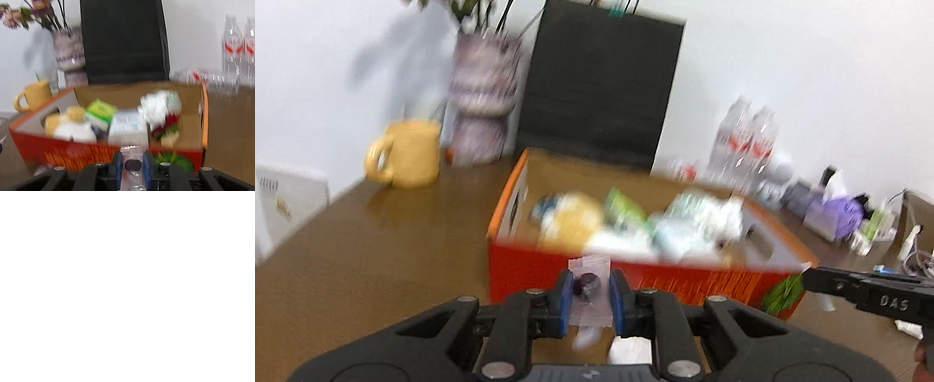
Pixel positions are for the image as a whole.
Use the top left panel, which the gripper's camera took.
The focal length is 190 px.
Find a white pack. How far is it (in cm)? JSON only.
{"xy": [128, 127], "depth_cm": 30.7}
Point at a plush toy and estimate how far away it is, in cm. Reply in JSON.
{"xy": [71, 124], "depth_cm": 32.8}
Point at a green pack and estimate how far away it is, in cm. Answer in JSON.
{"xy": [101, 111], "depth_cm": 36.2}
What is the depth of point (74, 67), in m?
0.62
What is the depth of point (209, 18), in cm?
51.5
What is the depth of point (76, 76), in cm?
65.1
